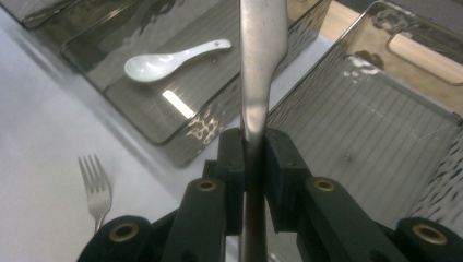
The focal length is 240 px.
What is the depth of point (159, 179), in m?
0.249
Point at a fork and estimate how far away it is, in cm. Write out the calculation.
Pixel: (94, 175)
Edges: (86, 195), (110, 190)
Span in the image = sqrt((110 - 86)^2 + (195 - 190)^2) = 25 px
True span: about 2.5 cm
Depth = focal length * true span / span in the image = 240 * 2.5 / 25 = 24.0 cm
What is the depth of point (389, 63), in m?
0.280
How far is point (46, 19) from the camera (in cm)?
24.2
